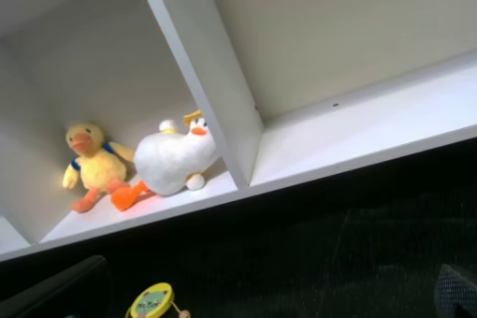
Prompt: To swap the white plush duck seen at (176, 155) and the yellow plush duck seen at (99, 165), which way should someone at the camera slide the white plush duck seen at (176, 155), left or right?
Response: left

Prompt: For someone facing the camera, would it be right to tell them the white plush duck seen at (176, 155) is on their right compared to the yellow plush duck seen at (99, 165)?
Response: no

